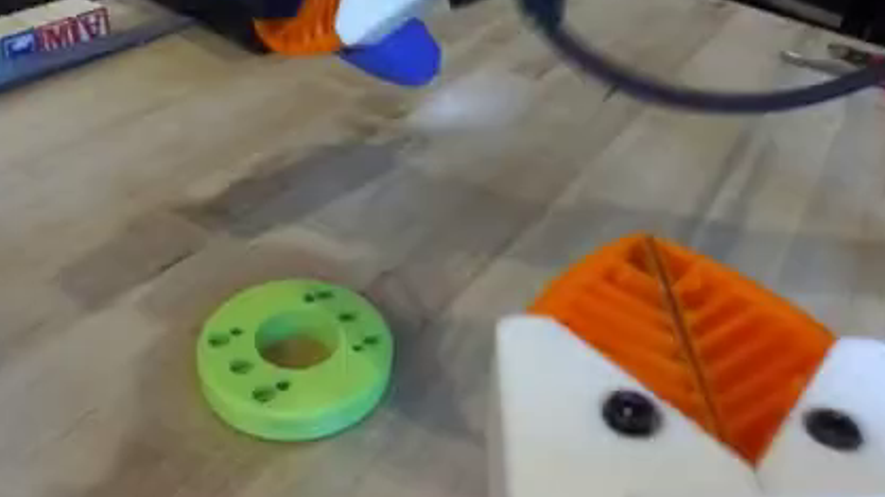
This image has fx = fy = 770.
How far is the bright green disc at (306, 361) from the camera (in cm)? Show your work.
Physical size ≈ 8.5 cm
Edges: (198, 361), (391, 361)
Size in pixels = 391 - 198 = 193 px
Distance from the camera = focal length × physical size / size in pixels = 770 × 8.5 / 193 = 33.9 cm
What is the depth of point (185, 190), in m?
0.472
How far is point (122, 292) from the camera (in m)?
0.394
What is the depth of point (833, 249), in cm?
51.6
